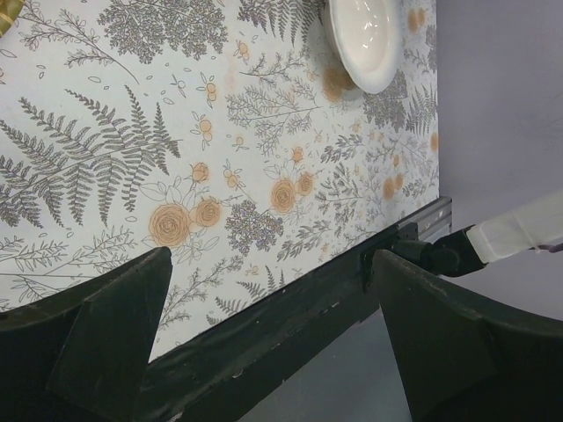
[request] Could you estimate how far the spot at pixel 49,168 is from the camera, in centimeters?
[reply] ~23.8 cm
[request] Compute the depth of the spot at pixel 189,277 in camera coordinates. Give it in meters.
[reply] ~0.325 m
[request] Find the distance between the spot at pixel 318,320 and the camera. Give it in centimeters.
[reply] ~47.7 cm
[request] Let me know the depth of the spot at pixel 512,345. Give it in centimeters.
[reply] ~6.3 cm
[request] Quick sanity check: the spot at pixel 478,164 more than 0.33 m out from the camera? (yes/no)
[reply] yes
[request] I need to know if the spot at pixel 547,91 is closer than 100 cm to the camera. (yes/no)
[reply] yes
